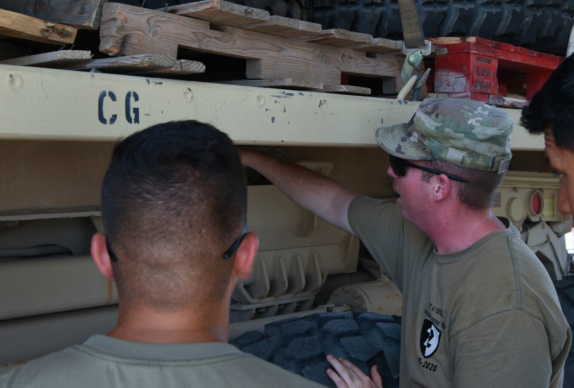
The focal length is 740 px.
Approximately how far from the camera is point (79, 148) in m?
2.45

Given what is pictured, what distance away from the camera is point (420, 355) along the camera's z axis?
2.14m

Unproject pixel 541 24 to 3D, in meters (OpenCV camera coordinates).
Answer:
(1.14, -0.76, 3.25)

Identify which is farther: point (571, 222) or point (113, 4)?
point (571, 222)

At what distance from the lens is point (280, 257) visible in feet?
10.8

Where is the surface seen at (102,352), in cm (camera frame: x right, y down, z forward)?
(-28, 24, 113)

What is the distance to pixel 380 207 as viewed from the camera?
102 inches

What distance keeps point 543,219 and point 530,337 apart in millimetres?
2247

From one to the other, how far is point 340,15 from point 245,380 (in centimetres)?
252

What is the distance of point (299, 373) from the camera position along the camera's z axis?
92.7 inches

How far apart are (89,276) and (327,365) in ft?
2.98

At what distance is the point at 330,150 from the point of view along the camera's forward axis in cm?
327

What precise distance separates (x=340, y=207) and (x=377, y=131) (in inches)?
18.2

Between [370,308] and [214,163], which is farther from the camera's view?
[370,308]

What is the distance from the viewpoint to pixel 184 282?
1.22 meters

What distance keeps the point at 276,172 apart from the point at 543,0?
1556 millimetres

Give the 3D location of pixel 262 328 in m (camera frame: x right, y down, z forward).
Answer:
(-0.10, 0.54, 3.04)

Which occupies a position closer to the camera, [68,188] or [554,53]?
[68,188]

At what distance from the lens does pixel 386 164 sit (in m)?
3.57

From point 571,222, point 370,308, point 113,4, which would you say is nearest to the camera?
point 113,4

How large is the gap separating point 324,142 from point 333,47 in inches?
15.3

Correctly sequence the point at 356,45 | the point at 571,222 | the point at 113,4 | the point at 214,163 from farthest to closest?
the point at 571,222 > the point at 356,45 > the point at 113,4 > the point at 214,163

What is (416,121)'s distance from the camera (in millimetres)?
2170
